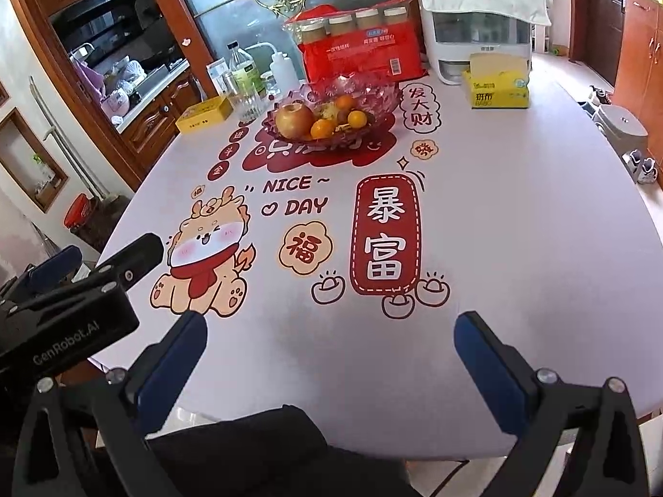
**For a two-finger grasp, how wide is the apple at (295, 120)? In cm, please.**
Something like 6.6 centimeters.

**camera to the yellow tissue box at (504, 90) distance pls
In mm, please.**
The camera is 466 millimeters from the yellow tissue box at (504, 90).

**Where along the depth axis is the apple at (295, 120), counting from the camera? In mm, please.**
That's 462 millimeters.

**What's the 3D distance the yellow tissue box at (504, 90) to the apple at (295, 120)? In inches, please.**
Around 16.4 inches.

